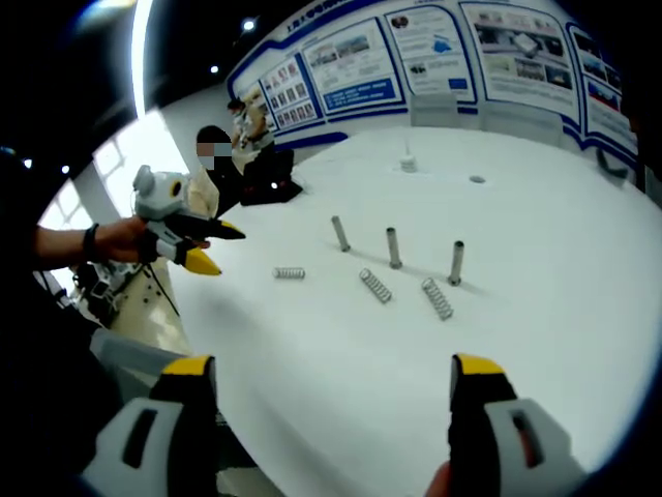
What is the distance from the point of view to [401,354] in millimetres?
187

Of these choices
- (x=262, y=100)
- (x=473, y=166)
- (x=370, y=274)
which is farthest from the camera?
(x=262, y=100)

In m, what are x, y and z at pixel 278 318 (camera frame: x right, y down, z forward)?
(-0.072, 0.079, 0.266)

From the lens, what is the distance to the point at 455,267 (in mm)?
210

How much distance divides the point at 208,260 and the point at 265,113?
3.946m

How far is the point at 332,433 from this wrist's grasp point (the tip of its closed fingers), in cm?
9.6

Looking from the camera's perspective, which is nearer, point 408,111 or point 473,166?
point 473,166

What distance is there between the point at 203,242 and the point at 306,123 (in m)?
3.094

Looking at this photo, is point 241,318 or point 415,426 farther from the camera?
point 241,318

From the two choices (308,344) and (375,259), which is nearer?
(308,344)

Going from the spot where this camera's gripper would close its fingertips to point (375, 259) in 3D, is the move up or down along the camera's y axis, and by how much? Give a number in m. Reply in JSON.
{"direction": "up", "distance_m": 0.058}

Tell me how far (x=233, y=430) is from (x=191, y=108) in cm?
486.3

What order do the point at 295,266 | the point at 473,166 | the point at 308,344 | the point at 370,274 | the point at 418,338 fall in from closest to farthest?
the point at 418,338 < the point at 308,344 < the point at 370,274 < the point at 295,266 < the point at 473,166

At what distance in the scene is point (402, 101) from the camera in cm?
172.0

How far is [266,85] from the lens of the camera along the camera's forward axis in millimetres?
2562

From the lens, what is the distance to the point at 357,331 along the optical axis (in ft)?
0.728

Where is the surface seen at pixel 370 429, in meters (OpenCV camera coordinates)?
(0.031, 0.147, 0.141)

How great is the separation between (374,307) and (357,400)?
0.350 feet

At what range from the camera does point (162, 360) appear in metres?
0.202

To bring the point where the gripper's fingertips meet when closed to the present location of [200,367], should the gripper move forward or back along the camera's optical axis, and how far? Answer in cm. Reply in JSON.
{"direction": "back", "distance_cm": 4.4}

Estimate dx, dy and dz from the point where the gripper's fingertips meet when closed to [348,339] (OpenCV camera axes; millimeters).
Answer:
(10, 25, 93)

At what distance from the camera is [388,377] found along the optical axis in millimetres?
174

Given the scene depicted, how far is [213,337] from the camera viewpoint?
0.883 feet

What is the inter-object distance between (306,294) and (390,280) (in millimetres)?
111

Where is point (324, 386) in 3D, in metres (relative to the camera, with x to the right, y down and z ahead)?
(-0.010, 0.126, 0.184)

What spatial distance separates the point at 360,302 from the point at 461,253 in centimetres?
12.7

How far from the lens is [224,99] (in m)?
3.215
